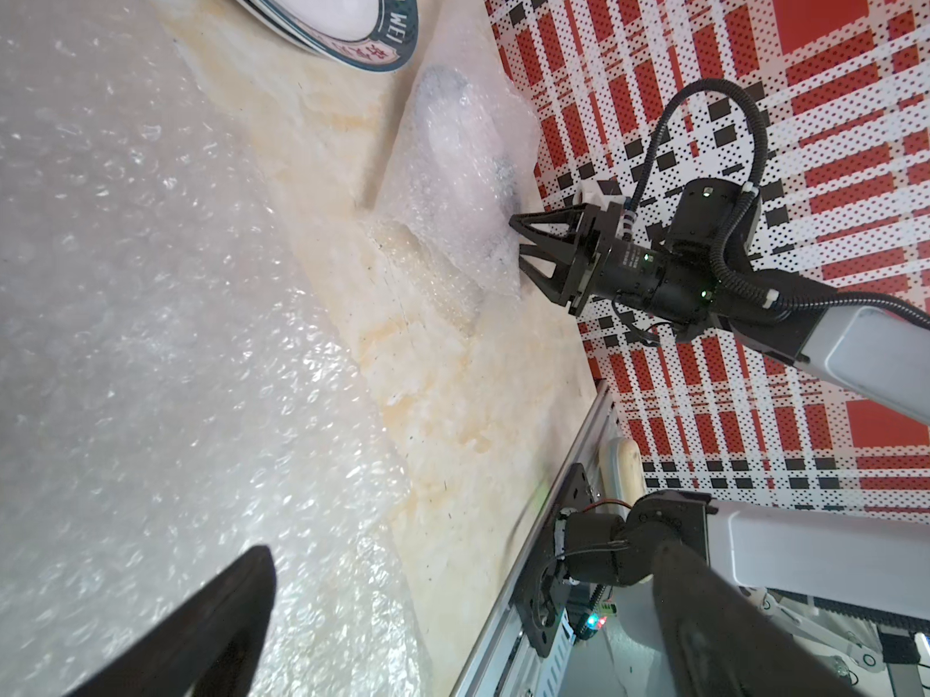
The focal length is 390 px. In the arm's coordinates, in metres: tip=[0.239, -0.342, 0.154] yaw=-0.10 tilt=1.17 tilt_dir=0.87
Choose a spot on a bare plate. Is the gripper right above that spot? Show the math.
Bare plate: pixel (358, 30)
Spot straight below the gripper: (213, 546)
Error right in the picture ≈ 0.017 m
Error up in the picture ≈ 0.326 m
Picture right, in the arm's axes = (cos(yaw), sin(yaw)) = (cos(-0.10), sin(-0.10)) = (0.995, -0.100)
Picture up, in the arm's axes = (-sin(yaw), cos(yaw)) = (0.100, 0.995)
Move = error right × picture right + error up × picture up = 0.017 × (0.995, -0.100) + 0.326 × (0.100, 0.995) = (0.050, 0.323) m
Target = tip + move = (0.239, -0.342) + (0.050, 0.323) = (0.289, -0.019) m
Distance to move = √(0.050² + 0.323²) = 0.327 m
Lined up (within 0.02 m)? 0.327 ≥ 0.02, so no
